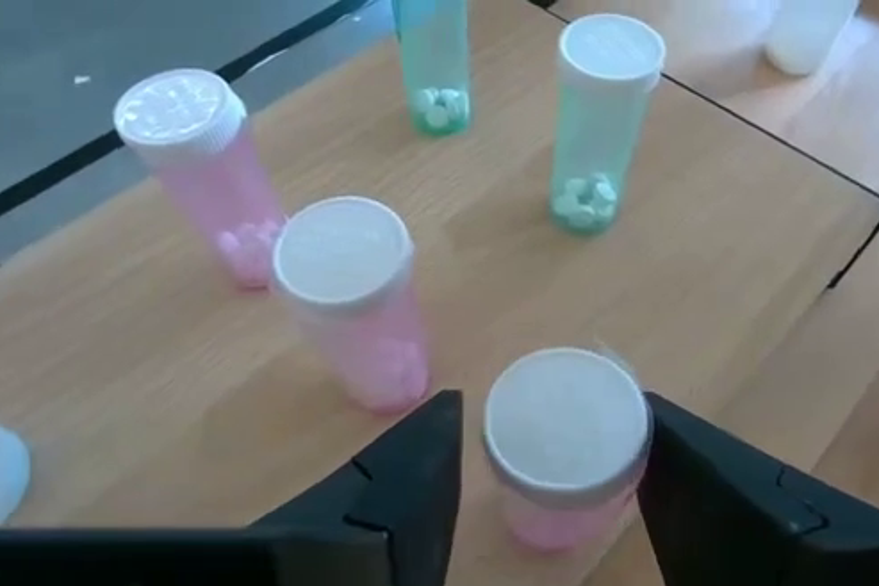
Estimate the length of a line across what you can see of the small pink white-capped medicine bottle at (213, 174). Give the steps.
Actual size ≈ 2.5 cm
Edges: (177, 204), (253, 142)
Size in the image = √((253 − 177)² + (204 − 142)²) = 98 px
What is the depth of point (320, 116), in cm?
21.3
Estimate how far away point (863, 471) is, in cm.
19.7
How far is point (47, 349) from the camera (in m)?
0.166
